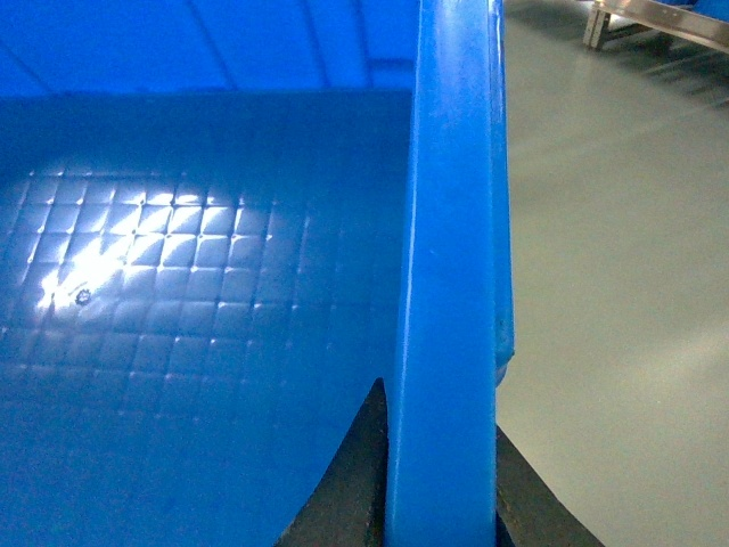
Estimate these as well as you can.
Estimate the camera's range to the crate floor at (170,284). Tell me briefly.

It's 262 mm away.

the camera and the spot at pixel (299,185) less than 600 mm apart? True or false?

True

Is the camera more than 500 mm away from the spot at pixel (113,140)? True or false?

False

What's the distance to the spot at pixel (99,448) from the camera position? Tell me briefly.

Approximately 234 mm.

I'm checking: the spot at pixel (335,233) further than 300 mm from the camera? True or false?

False

